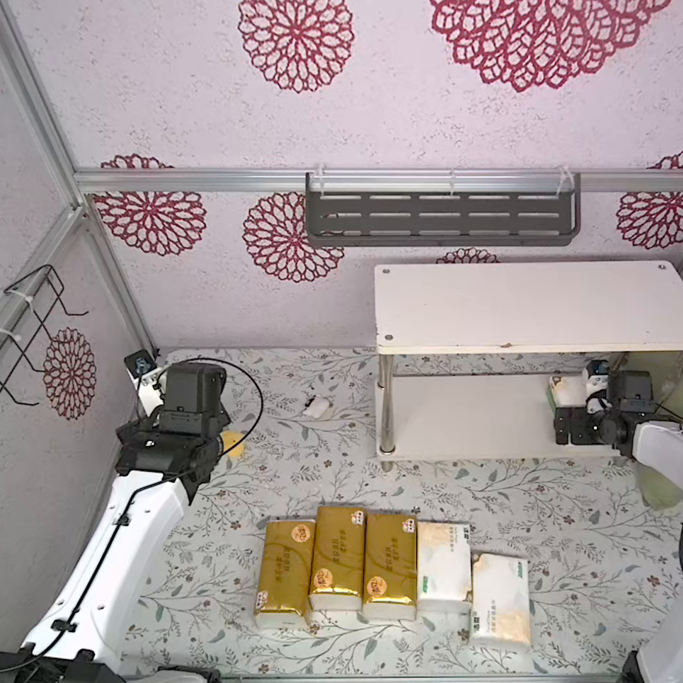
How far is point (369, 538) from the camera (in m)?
0.874
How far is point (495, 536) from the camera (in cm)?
94.6
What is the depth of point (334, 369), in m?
1.204
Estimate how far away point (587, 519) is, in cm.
96.8
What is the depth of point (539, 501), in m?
0.989
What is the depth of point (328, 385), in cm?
117.9
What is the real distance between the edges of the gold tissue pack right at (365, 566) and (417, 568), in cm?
8.2
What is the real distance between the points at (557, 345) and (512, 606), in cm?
40.3
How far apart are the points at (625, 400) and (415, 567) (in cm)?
41.8
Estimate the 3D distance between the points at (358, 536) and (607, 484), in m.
0.500
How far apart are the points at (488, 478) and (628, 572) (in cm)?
28.6
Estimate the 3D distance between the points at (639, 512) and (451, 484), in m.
0.347
